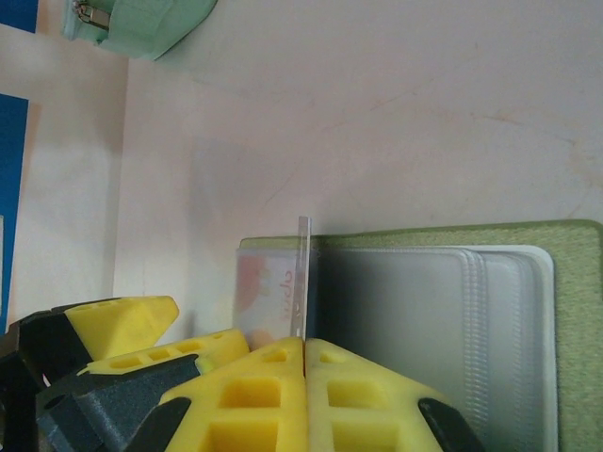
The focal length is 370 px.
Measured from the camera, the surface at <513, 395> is 79 millimeters away.
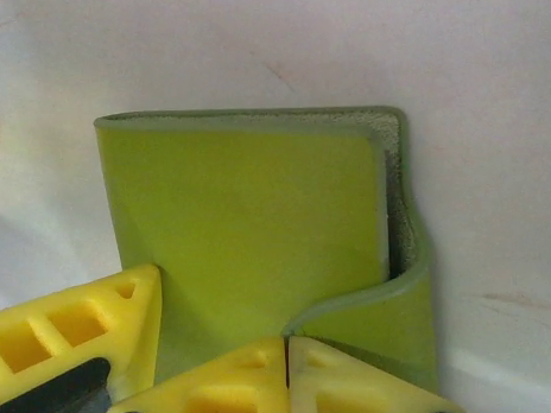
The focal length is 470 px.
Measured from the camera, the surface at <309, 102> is 99 millimeters away.
